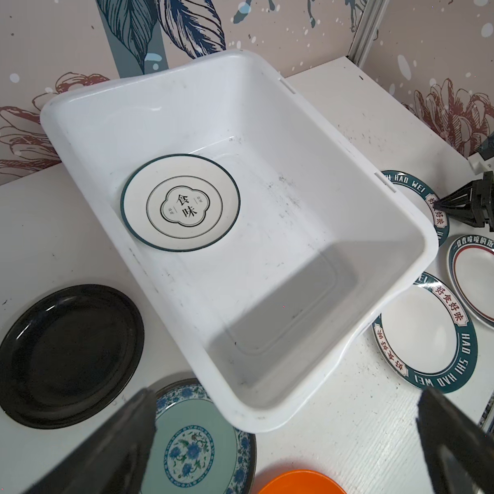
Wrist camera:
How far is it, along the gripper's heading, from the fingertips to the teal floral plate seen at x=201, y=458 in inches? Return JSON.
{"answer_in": 4.7}

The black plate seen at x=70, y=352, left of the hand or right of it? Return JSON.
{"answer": "left"}

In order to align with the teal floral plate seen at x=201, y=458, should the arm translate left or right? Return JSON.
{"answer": "left"}

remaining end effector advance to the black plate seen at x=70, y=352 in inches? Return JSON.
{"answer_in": 7.2}

